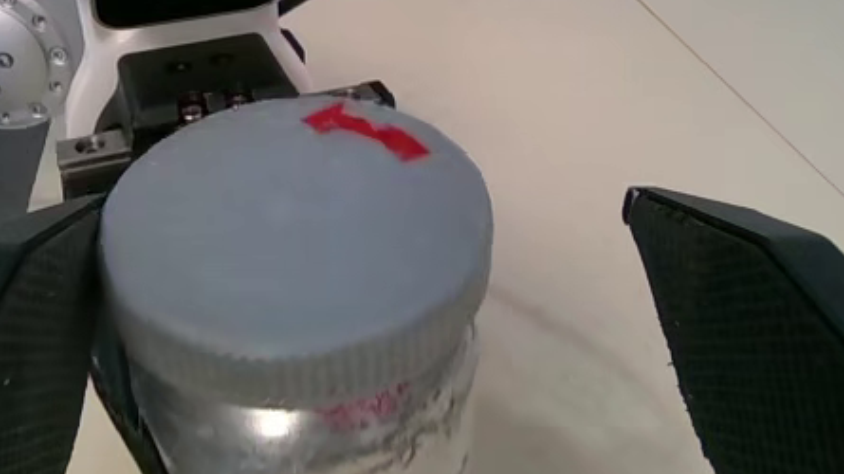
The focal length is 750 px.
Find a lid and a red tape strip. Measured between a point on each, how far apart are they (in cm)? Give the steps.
Lid: pixel (298, 243), depth ~ 8.6 cm
Red tape strip: pixel (403, 145), depth ~ 9.8 cm
Offset in the image plane ~ 1.8 cm
Depth offset = 9.8 - 8.6 = 1.2 cm
Straight-line distance = sqrt(offset in the image plane**2 + depth offset**2) = sqrt(1.8**2 + 1.2**2) = 2.2 cm
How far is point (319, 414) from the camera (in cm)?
7.9
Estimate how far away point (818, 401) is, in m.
0.065
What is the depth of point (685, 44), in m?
0.485
